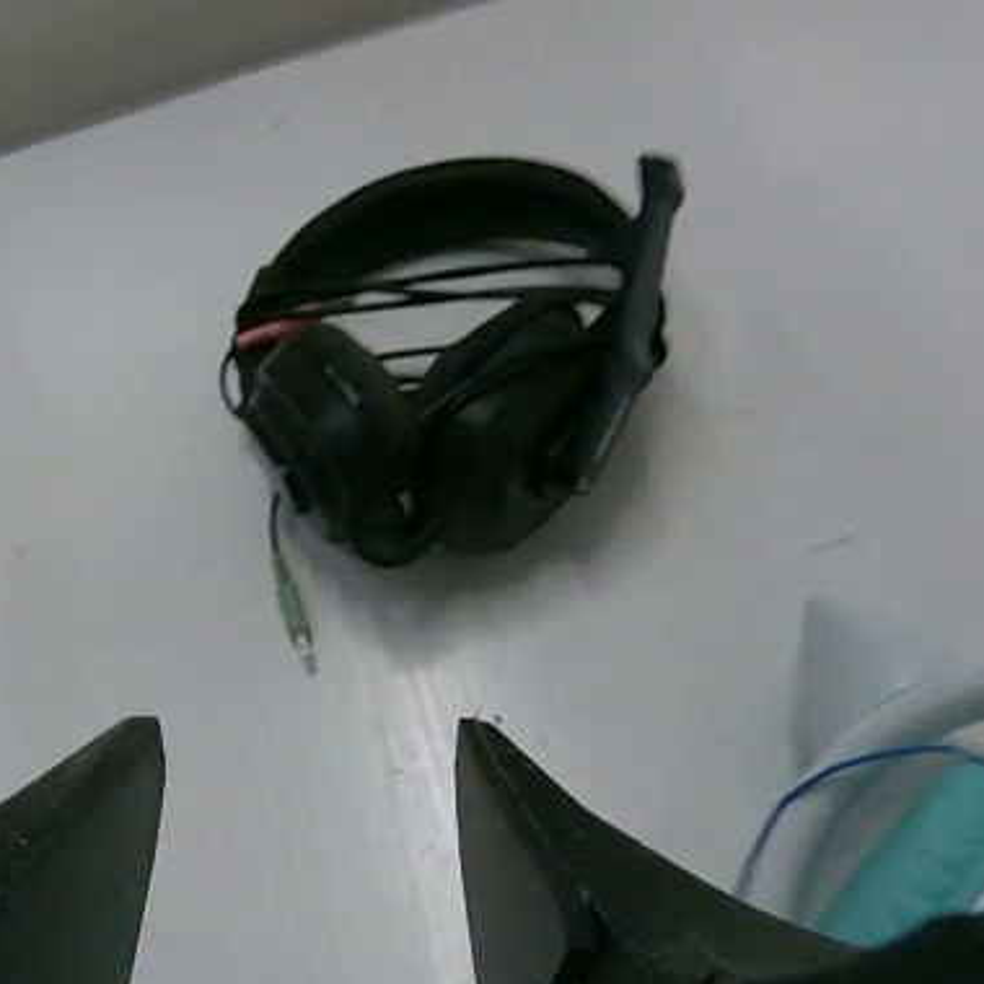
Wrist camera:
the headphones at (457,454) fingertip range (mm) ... 190
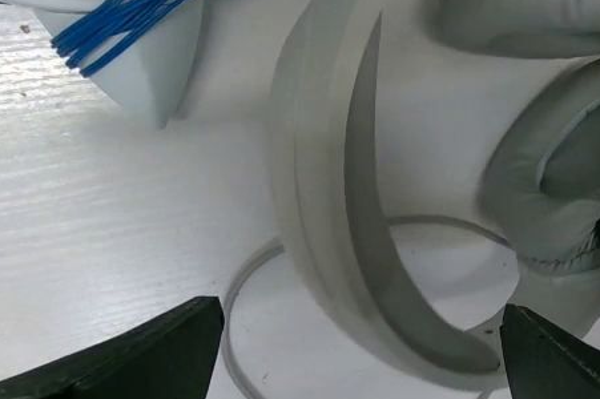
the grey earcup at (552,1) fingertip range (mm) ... 120
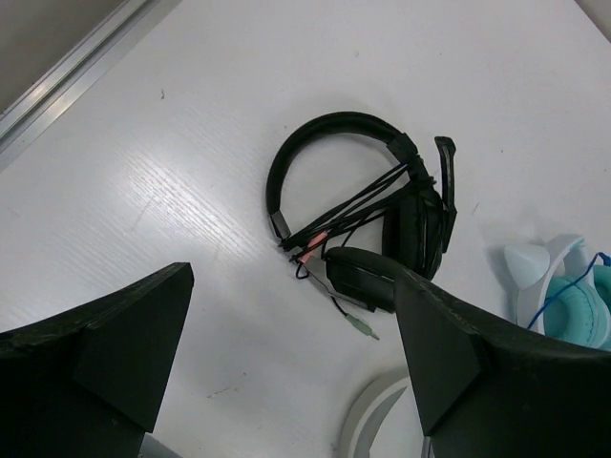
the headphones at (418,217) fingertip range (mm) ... 211
